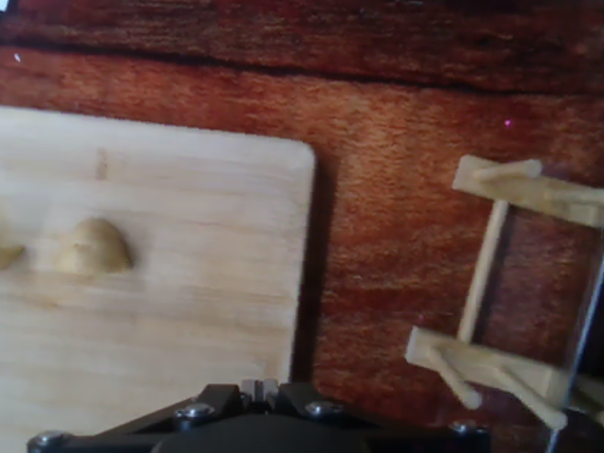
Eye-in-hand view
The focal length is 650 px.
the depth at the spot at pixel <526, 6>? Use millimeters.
414mm

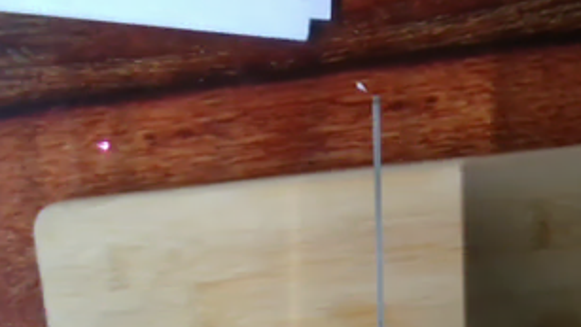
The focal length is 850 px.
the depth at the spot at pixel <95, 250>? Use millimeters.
359mm

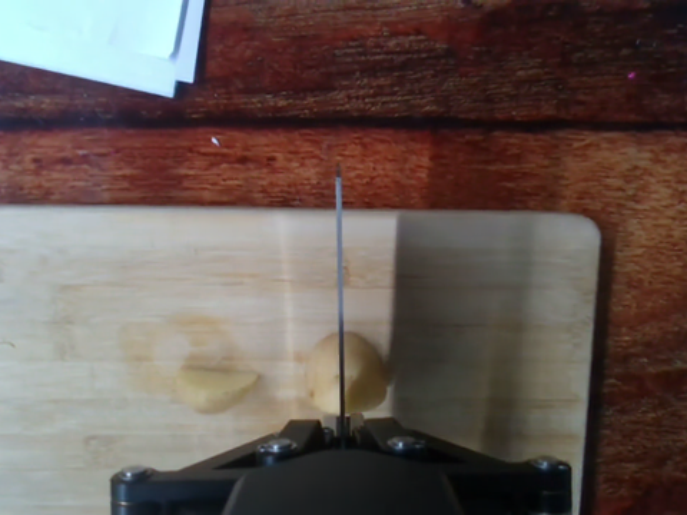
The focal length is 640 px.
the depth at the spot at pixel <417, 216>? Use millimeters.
324mm

